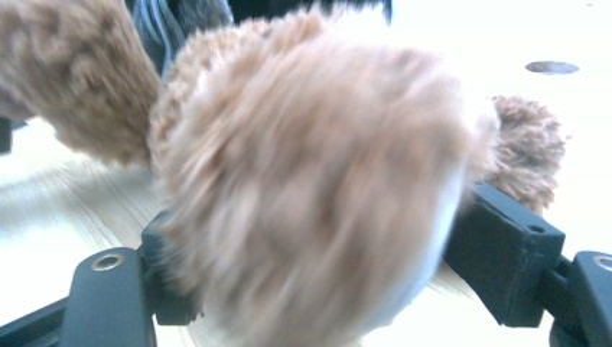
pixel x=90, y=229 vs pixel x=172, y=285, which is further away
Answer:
pixel x=90, y=229
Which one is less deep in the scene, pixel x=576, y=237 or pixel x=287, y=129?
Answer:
pixel x=287, y=129
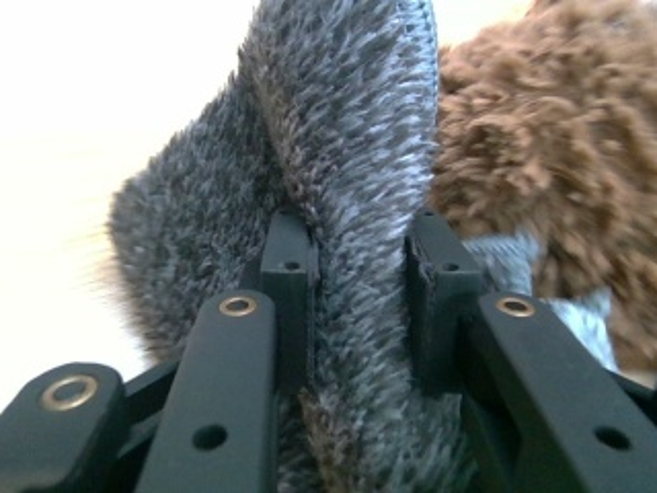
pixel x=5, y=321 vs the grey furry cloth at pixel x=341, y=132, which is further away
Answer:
pixel x=5, y=321
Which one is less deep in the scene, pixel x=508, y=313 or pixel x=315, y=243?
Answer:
pixel x=508, y=313
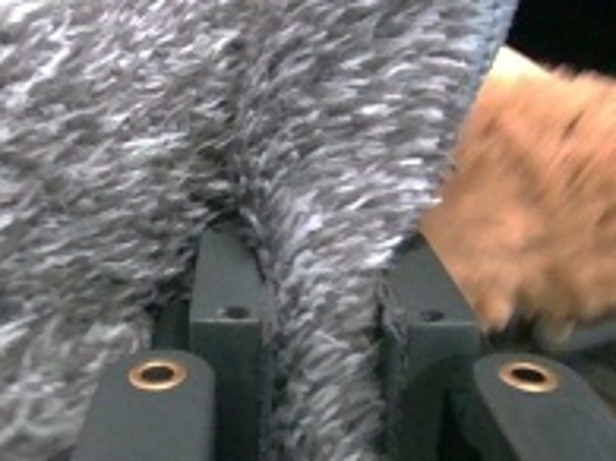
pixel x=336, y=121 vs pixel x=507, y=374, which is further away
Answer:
pixel x=336, y=121
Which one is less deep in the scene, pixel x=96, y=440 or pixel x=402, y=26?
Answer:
pixel x=96, y=440
